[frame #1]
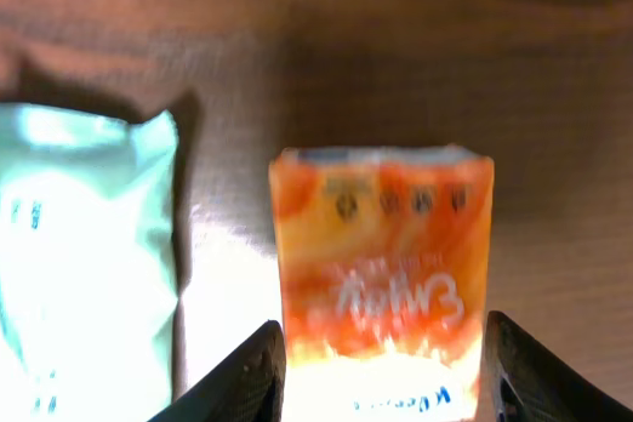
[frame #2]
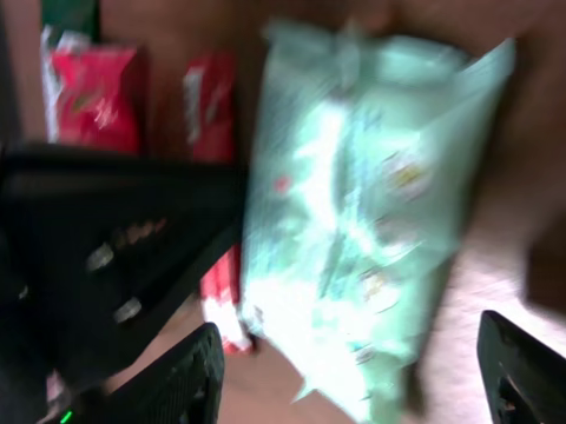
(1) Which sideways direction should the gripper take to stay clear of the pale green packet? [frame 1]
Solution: Right
